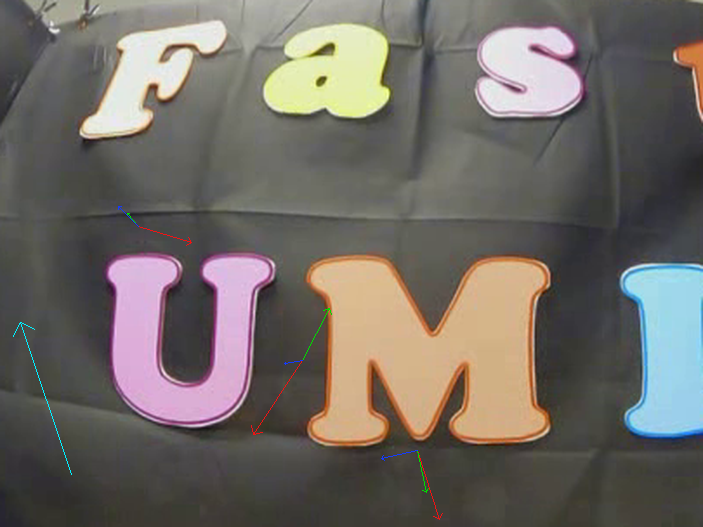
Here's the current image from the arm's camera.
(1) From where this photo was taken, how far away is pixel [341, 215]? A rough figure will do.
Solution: around 896 mm
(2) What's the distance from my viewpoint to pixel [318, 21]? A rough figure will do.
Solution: around 1057 mm
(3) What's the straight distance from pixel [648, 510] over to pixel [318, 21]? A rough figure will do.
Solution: around 1146 mm
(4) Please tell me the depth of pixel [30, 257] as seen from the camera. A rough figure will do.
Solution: around 901 mm
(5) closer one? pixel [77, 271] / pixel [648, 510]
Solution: pixel [648, 510]
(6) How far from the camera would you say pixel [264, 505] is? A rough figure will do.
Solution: around 759 mm
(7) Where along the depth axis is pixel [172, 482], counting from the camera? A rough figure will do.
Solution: around 782 mm
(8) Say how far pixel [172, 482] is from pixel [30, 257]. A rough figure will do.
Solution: around 506 mm
